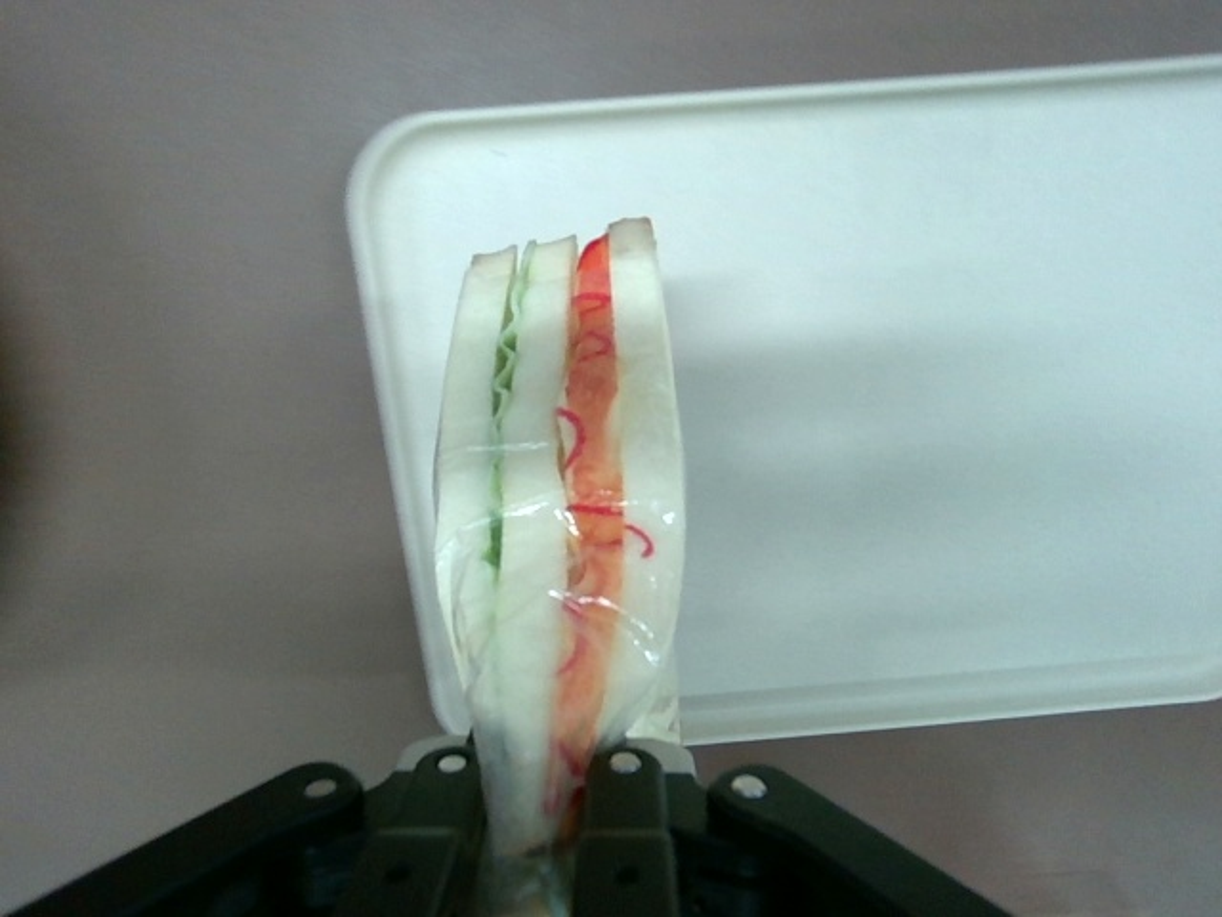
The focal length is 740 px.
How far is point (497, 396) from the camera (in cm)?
15.6
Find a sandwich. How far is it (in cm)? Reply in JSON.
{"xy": [562, 553], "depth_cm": 13.2}
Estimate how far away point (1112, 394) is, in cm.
30.0
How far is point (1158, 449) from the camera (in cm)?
30.8
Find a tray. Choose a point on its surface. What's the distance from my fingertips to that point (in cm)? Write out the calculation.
Where the fingertips would meet: at (561, 705), depth ≈ 16.3 cm
Tray: at (915, 383), depth ≈ 29.5 cm
Ahead = object depth - fingertip depth = 29.5 - 16.3 = 13.2 cm
Right of the fingertips ≈ 13.2 cm
Down from the fingertips ≈ -8.7 cm
Total distance = √(ahead² + right² + down²) = √(13.2² + 13.2² + (-8.7)²) = 20.6 cm
